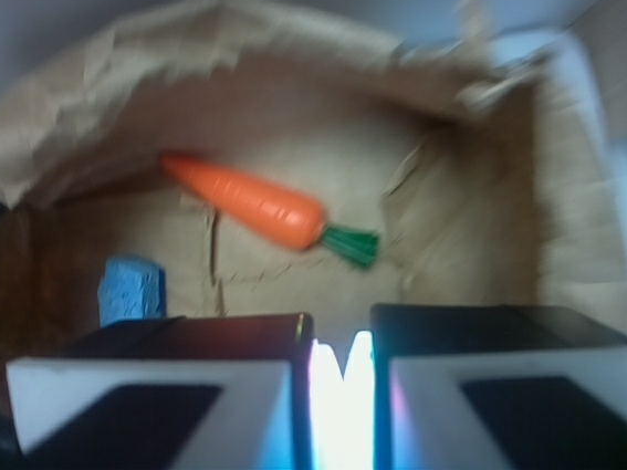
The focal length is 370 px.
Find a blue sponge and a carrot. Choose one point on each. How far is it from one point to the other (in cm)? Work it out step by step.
Blue sponge: pixel (132, 286), depth ≈ 20.1 cm
Carrot: pixel (286, 216), depth ≈ 19.3 cm
Offset across the image ≈ 9.7 cm
Depth offset = 20.1 - 19.3 = 0.8 cm
Distance = sqrt(offset across the image^2 + depth offset^2) = sqrt(9.7^2 + 0.8^2) = 9.7 cm
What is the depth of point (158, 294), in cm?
20.9
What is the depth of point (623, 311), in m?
0.11
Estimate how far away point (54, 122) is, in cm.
10.9
